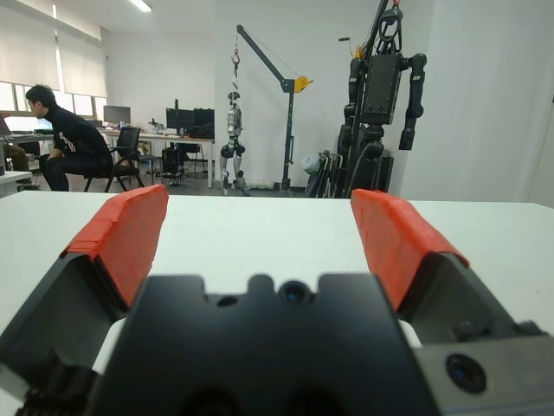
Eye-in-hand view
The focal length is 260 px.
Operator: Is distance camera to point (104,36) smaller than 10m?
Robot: yes
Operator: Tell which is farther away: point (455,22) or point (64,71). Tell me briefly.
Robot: Farther: point (64,71)
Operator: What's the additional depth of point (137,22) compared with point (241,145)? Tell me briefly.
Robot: Estimated 0.59m.
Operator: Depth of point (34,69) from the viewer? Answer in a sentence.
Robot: It's 3.60m away.
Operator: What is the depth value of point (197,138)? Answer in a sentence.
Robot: That's 3.82m.
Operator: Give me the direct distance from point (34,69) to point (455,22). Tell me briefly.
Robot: 5.08m
